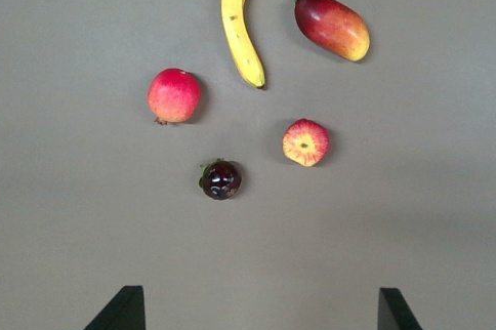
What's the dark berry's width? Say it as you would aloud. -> Six centimetres.
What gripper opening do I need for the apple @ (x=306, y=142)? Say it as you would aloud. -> Seven centimetres.
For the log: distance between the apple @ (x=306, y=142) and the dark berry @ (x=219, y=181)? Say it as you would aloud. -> Fourteen centimetres.
